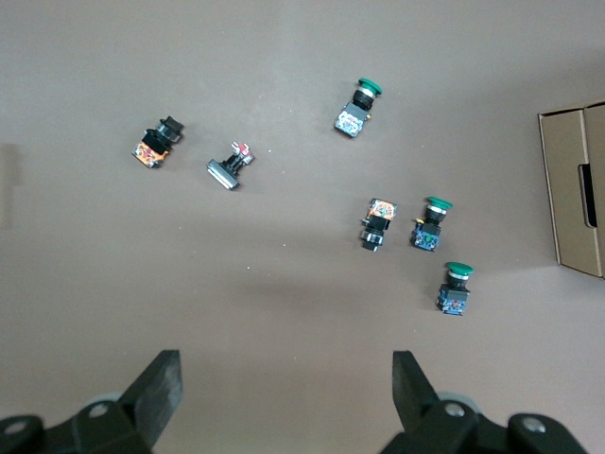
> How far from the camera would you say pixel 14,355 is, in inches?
Roughly 23.0 in.
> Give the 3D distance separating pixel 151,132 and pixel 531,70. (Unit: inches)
Roughly 22.0 in.
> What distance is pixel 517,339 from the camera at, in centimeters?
Roughly 60.1 cm.
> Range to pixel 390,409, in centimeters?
Roughly 61.4 cm.
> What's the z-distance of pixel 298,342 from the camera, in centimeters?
Roughly 59.2 cm.
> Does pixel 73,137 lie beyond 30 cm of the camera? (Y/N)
Y.
